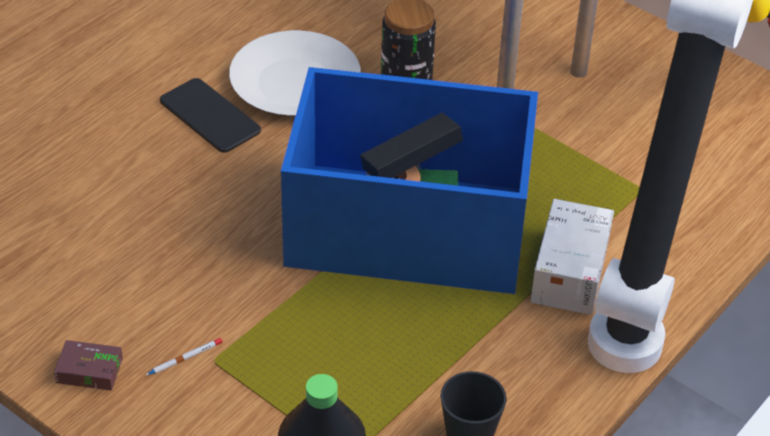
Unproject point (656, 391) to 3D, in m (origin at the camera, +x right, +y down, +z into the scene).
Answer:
(0.491, 0.312, 2.916)

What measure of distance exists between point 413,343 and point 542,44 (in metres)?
0.627

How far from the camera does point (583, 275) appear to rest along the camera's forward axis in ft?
6.571

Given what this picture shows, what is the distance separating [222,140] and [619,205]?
554 millimetres

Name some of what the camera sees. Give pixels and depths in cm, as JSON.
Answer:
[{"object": "box", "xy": [88, 365], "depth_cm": 193.6}, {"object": "pen", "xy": [185, 356], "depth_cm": 197.1}]

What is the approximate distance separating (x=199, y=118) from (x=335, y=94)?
0.252 m

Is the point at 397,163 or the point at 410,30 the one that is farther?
the point at 410,30

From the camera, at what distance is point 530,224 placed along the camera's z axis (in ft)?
7.056

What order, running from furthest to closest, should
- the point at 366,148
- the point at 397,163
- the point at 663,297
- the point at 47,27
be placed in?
the point at 47,27 > the point at 366,148 > the point at 397,163 > the point at 663,297

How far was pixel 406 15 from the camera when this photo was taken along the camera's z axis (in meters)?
2.254

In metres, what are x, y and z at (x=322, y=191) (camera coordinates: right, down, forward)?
(-0.076, -0.033, 1.979)

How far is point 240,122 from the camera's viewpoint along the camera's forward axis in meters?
2.272

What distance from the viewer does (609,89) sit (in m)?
2.355

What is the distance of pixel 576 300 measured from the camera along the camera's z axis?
2028 millimetres

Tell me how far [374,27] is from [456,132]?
0.436 meters

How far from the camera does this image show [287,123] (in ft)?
7.499

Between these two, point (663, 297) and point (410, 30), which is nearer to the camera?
point (663, 297)

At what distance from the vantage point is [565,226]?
6.766 feet
